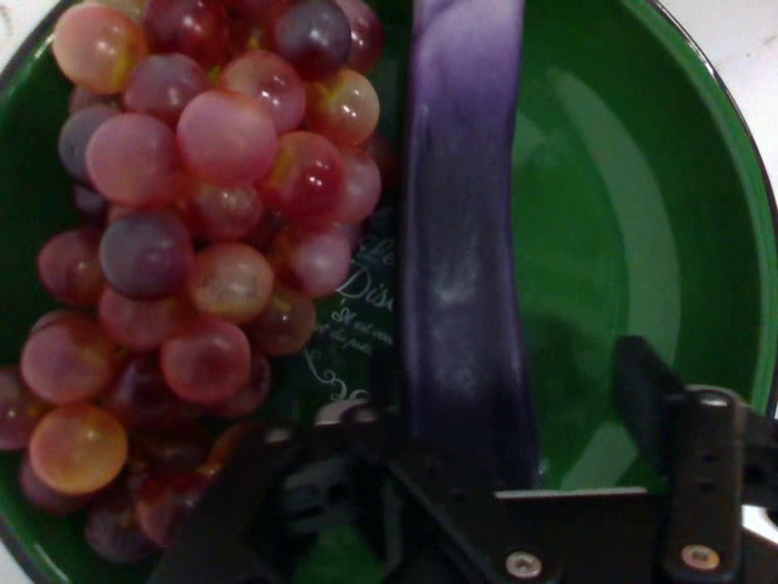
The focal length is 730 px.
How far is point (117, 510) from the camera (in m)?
0.193
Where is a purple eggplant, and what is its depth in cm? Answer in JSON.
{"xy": [463, 243], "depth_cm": 19.2}
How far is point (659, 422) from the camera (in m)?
0.153
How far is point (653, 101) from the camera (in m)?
0.216
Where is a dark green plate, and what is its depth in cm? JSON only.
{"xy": [632, 219], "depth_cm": 22.7}
